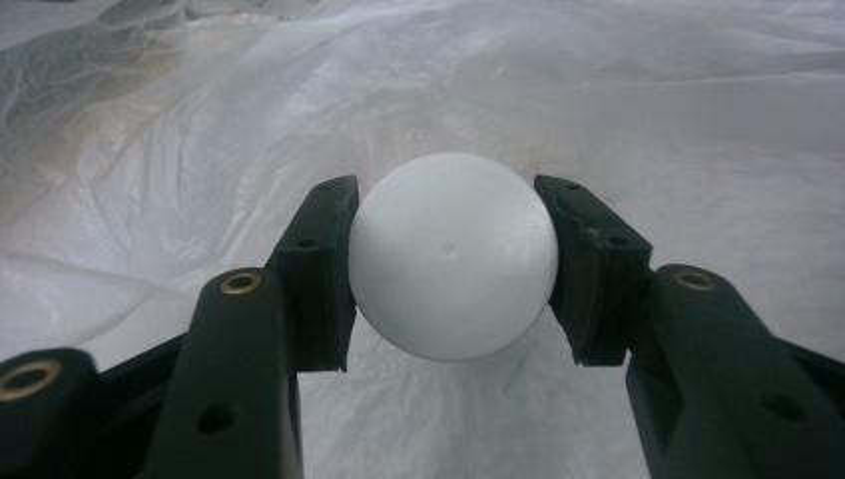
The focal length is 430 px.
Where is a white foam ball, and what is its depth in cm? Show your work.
Location: (453, 256)
Opposite edges: (349, 256), (557, 256)
Size in pixels = 557 − 349 = 208 px
True size ≈ 4.3 cm
Distance from the camera = focal length × true size / size in pixels = 430 × 4.3 / 208 = 8.9 cm
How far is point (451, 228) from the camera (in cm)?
8.7
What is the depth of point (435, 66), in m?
0.259
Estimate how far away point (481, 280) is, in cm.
8.6
